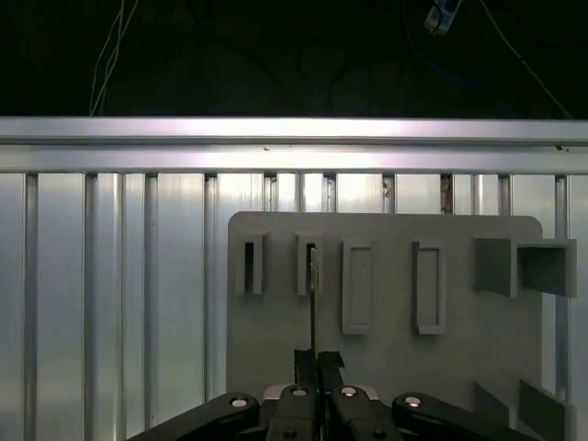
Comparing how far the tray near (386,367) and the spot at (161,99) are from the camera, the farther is the spot at (161,99).
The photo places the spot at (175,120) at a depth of 243 millimetres.
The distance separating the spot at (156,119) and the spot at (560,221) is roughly 285 millimetres.
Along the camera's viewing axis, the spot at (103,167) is 241 millimetres out.
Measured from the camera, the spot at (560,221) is 249 millimetres away.
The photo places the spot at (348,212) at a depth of 242 millimetres.
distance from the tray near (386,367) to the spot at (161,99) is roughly 1053 millimetres
